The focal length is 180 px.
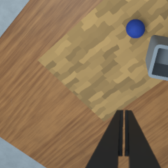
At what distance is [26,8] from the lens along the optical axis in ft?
1.313

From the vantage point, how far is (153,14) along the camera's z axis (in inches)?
13.37

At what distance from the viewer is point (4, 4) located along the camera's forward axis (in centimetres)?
115.3

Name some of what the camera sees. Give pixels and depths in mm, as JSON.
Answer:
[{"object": "ball", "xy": [135, 29], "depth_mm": 328}]

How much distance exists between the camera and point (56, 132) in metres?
0.564

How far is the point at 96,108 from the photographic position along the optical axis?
0.495 metres

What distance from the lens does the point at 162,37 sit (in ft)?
1.152

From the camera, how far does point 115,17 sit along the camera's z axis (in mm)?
362
